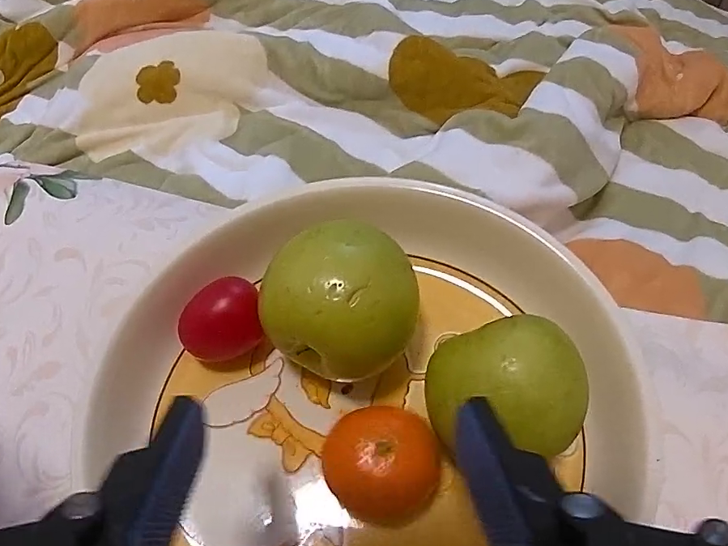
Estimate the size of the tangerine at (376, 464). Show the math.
Physical size ≈ 3.6 cm
Endpoints: (321, 464), (440, 464)
Size in pixels = 440 - 321 = 119 px
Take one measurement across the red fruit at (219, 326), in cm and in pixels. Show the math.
Physical size ≈ 3.0 cm
Endpoints: (213, 281), (224, 361)
Size in pixels = √((224 - 213)² + (361 - 281)²) = 81 px
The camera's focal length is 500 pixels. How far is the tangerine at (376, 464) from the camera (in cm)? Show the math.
Distance = focal length × physical size / size in pixels = 500 × 3.6 / 119 = 15.1 cm
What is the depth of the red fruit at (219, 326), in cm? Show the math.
Distance = focal length × physical size / size in pixels = 500 × 3.0 / 81 = 18.5 cm
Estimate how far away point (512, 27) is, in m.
0.63
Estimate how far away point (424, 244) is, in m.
0.20
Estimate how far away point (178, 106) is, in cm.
58.4
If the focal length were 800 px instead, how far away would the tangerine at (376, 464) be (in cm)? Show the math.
Distance = focal length × physical size / size in pixels = 800 × 3.6 / 119 = 24.2 cm
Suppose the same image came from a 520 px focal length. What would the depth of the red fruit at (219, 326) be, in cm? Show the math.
Distance = focal length × physical size / size in pixels = 520 × 3.0 / 81 = 19.3 cm
